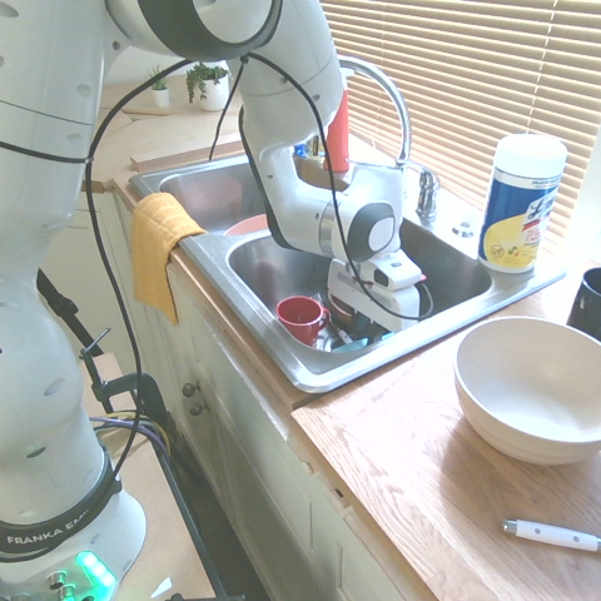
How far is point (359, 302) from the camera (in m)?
0.84
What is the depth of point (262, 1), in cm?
34.3
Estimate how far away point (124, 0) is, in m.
0.34
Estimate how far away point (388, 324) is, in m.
0.79
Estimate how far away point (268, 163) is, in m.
0.63
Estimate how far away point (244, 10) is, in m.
0.33
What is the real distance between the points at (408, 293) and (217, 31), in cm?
50.2
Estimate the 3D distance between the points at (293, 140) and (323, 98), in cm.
6.0
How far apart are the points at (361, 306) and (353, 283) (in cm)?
4.1
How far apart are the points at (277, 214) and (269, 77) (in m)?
0.26
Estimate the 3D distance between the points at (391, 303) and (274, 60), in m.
0.42
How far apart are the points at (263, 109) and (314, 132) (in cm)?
6.0
